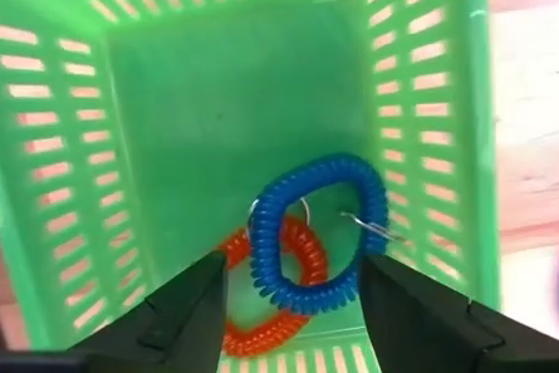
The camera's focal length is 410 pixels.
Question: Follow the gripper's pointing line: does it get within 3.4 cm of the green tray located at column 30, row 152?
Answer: no

